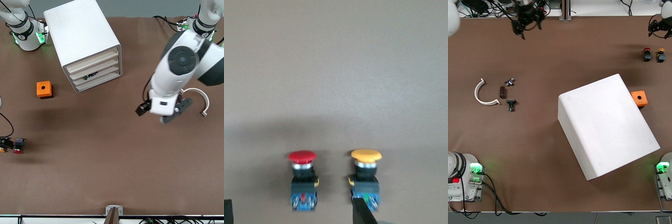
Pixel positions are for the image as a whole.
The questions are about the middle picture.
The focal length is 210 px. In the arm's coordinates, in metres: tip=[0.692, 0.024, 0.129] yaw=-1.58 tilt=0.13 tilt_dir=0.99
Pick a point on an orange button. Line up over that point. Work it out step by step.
Orange button: pixel (366, 177)
Spot straight below the gripper: (306, 169)
Offset right in the picture: about 0.078 m
Offset up in the picture: about -0.009 m
Picture right, in the arm's axes = (cos(yaw), sin(yaw)) = (cos(-1.58), sin(-1.58)) = (-0.009, -1.000)
Picture up, in the arm's axes = (-sin(yaw), cos(yaw)) = (1.000, -0.009)
Move = offset right * picture right + offset up * picture up = 0.078 * (-0.009, -1.000) + (-0.009) * (1.000, -0.009) = (-0.010, -0.078) m
Target = tip + move = (0.692, 0.024) + (-0.010, -0.078) = (0.682, -0.054) m
Length of the move = sqrt((-0.010)^2 + (-0.078)^2) = 0.079 m
Lined up before moving (within 0.02 m)? 0.079 >= 0.02, so no
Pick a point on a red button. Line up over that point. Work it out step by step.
Red button: pixel (303, 179)
Spot straight below the gripper: (306, 169)
Offset right in the picture: about -0.004 m
Offset up in the picture: about -0.015 m
Picture right, in the arm's axes = (cos(yaw), sin(yaw)) = (cos(-1.58), sin(-1.58)) = (-0.009, -1.000)
Picture up, in the arm's axes = (-sin(yaw), cos(yaw)) = (1.000, -0.009)
Move = offset right * picture right + offset up * picture up = -0.004 * (-0.009, -1.000) + (-0.015) * (1.000, -0.009) = (-0.015, 0.004) m
Target = tip + move = (0.692, 0.024) + (-0.015, 0.004) = (0.677, 0.028) m
Length of the move = sqrt((-0.015)^2 + 0.004^2) = 0.016 m
Lined up before moving (within 0.02 m)? 0.016 < 0.02, so yes
